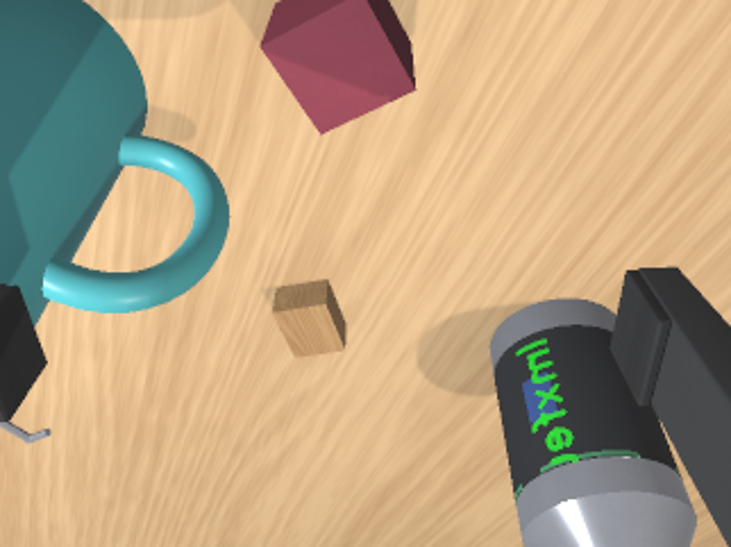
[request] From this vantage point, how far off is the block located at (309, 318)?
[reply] About 258 mm from the camera.
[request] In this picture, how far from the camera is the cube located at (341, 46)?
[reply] Approximately 157 mm.
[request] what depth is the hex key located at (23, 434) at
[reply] The hex key located at (23, 434) sits about 345 mm away.
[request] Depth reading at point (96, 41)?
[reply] Point (96, 41) sits about 176 mm away.
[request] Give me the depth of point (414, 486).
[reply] Roughly 385 mm from the viewpoint.
